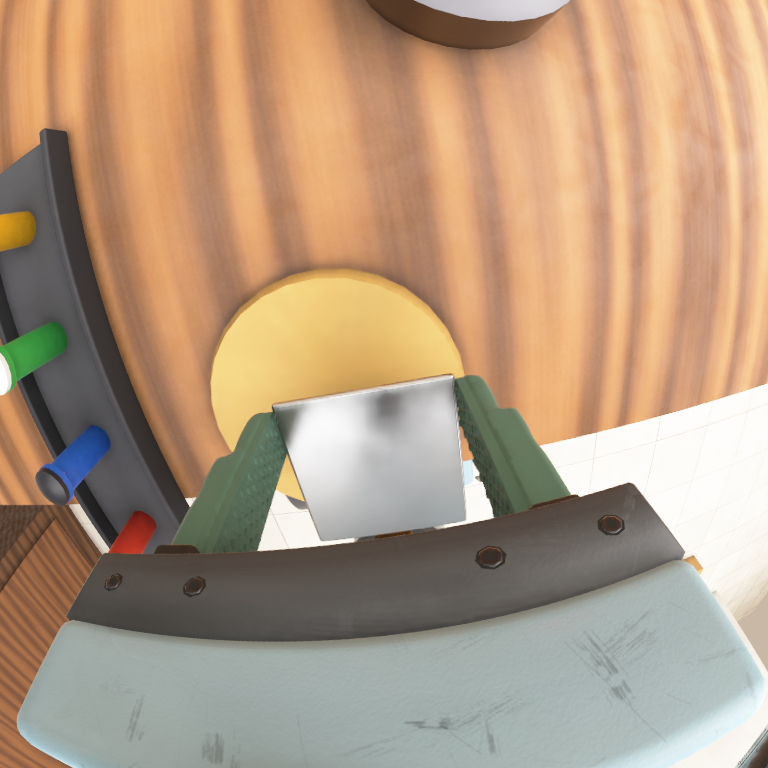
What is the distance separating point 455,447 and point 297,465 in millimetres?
64

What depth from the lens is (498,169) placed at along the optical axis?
0.568 feet

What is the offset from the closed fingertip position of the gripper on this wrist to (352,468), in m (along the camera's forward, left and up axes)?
(0.006, 0.006, -0.021)

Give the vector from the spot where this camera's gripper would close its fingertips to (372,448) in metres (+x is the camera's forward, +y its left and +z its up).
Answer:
(0.002, -0.002, -0.013)

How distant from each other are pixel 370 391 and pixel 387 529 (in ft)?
0.231

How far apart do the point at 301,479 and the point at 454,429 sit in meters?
0.066

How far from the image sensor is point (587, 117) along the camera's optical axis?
0.159m

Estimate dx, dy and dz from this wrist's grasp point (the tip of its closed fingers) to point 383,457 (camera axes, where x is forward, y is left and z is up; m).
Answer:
(0.004, -0.006, -0.016)

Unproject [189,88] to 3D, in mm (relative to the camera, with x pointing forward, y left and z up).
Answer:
(148, 101, 153)

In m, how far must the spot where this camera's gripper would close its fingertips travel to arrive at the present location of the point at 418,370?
0.058

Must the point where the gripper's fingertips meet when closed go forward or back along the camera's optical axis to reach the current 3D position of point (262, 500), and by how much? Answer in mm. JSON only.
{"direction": "back", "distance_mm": 31}

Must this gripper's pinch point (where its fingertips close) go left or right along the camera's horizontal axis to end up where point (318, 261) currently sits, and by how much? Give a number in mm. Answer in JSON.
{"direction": "left", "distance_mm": 26}

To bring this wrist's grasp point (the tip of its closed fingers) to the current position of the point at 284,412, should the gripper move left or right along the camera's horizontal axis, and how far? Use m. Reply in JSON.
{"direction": "left", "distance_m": 0.031}

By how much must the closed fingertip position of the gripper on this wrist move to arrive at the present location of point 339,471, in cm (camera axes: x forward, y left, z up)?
(0.7, 1.2, -2.3)

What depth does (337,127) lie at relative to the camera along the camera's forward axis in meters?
0.163

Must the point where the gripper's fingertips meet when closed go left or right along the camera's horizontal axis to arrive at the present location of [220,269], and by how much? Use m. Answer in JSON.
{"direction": "left", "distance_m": 0.079}

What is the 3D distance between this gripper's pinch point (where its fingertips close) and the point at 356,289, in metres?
0.066

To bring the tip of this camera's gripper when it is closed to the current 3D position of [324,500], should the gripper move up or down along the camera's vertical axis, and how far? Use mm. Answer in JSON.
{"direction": "down", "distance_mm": 38}

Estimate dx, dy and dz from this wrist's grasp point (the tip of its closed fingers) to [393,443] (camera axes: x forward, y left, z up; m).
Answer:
(0.002, -0.010, -0.010)

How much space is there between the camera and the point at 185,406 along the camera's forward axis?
222 millimetres
